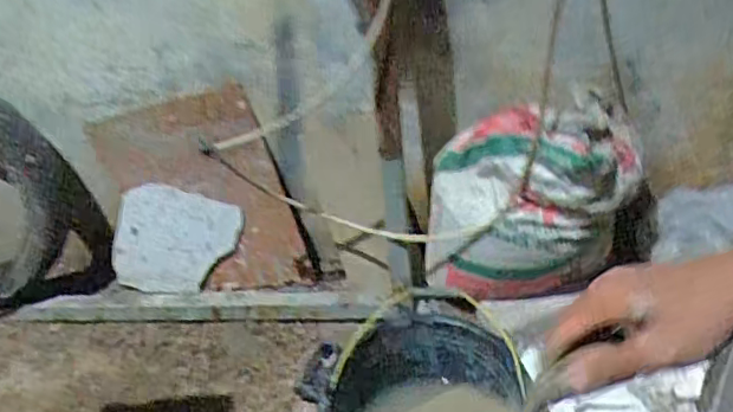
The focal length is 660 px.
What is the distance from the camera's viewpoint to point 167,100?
50.25 inches

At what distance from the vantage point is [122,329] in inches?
53.18

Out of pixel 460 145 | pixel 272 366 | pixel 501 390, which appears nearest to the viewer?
pixel 501 390

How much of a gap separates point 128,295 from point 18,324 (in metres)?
0.228

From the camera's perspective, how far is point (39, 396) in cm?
124.9

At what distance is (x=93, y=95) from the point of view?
4.279 feet

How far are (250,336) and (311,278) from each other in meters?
0.204

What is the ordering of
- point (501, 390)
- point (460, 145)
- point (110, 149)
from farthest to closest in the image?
point (110, 149) → point (460, 145) → point (501, 390)

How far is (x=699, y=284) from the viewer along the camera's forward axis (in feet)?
1.388

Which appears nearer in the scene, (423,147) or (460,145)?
(460,145)

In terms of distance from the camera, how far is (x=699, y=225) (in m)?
1.152

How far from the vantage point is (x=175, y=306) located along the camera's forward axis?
1.347m

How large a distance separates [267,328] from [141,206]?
37.0cm

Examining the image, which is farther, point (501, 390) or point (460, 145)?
point (460, 145)

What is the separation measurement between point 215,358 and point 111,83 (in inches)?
22.23

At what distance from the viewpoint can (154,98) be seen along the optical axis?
127.7 cm

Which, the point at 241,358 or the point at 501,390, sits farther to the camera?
the point at 241,358

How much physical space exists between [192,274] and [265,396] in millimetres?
352

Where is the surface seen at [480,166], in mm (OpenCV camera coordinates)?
(183, -63, 1063)

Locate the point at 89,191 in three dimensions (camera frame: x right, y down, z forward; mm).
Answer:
(-597, -32, 1428)

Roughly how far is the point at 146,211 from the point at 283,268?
31.1 cm

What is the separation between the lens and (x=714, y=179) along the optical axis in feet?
3.851

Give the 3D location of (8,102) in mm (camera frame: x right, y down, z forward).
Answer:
(-721, -208, 1336)
